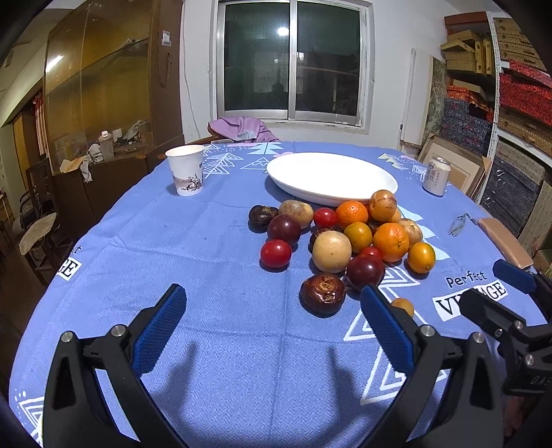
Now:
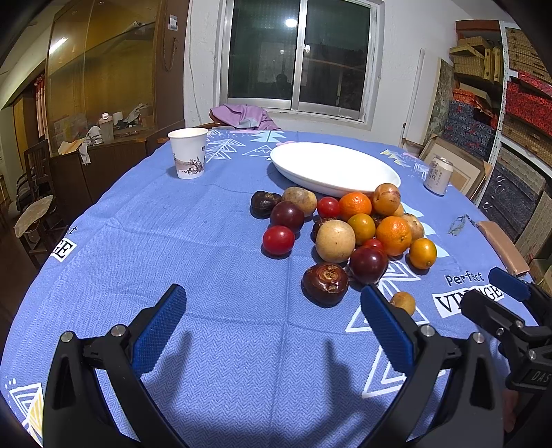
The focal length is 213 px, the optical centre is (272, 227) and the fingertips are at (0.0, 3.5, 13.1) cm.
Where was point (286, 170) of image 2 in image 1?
[283, 183]
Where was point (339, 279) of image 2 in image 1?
[335, 290]
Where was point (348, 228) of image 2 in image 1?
[343, 238]
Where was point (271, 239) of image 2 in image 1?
[269, 253]
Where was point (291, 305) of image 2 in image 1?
[290, 316]
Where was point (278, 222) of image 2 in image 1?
[275, 236]
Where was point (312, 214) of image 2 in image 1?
[309, 225]
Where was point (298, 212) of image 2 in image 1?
[294, 225]
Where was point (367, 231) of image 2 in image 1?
[364, 239]
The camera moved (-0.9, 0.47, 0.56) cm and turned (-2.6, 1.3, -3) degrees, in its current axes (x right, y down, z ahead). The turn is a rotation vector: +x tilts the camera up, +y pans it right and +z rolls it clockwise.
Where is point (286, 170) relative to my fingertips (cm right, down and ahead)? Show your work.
Same point in image 1: (283, 183)
Lens distortion: small
Corrected for the turn = (283, 183) rotated by (2.6, -1.3, 3) degrees = (281, 173)
Shift in x = 281 - 286 = -5 px, too small to triangulate
Estimated depth ≈ 32.1 cm
Right of the camera ≈ 2.1 cm
Down from the camera ≈ -8.8 cm
Offset = (right, down, depth) - fingertips = (2.1, -8.8, 32.1) - (0.0, 3.5, 13.1) = (2.1, -12.3, 19.0) cm
Between the fingers? no
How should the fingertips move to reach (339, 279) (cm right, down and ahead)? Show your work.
Same point in image 1: (335, 290)
Lens distortion: small
Corrected for the turn = (335, 290) rotated by (2.6, -1.3, 3) degrees = (326, 282)
Shift in x = 326 - 339 = -13 px
Pixels from centre = 326 - 272 = 54 px
Depth = (focal length * move right - pixels from centre * move ahead) / shift = (213 * (-0.9) - 54 * 0.56) / (-13) = (-191.7 - 30.24) / (-13) = -221.94 / (-13) = 17.1 cm
Right of the camera ≈ 5.7 cm
Down from the camera ≈ 4.5 cm
Offset = (right, down, depth) - fingertips = (5.7, 4.5, 17.1) - (0.0, 3.5, 13.1) = (5.7, 1.0, 4.0) cm
Between the fingers? no
